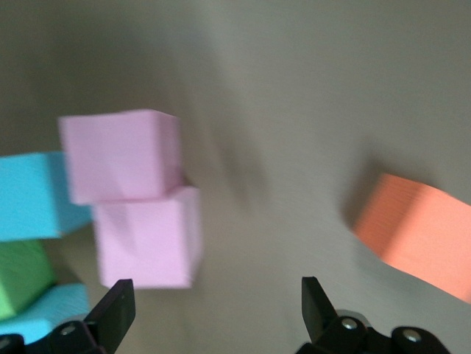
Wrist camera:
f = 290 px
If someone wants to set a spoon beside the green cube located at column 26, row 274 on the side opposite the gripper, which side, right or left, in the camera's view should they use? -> left
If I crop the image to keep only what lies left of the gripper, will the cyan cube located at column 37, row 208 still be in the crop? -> yes
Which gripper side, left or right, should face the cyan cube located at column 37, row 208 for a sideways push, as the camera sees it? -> left
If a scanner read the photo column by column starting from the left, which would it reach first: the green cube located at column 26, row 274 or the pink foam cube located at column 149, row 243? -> the green cube
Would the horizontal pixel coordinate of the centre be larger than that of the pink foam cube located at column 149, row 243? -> yes
